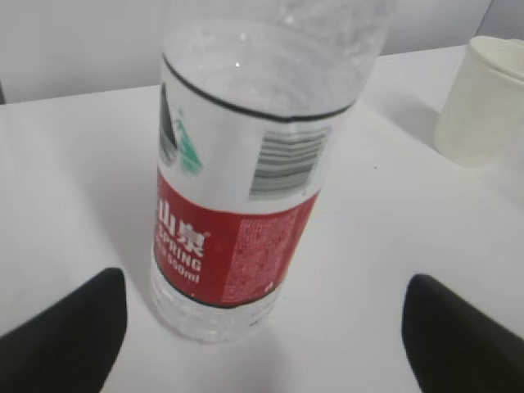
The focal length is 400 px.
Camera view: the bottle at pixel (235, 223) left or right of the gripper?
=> Left.
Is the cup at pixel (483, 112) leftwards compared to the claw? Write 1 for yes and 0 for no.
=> 0
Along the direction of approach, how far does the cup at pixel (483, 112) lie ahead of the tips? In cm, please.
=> ~21.2 centimeters.
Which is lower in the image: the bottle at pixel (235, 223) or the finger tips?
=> The finger tips.
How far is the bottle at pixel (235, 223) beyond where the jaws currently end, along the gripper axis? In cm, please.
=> ~1.8 centimeters.
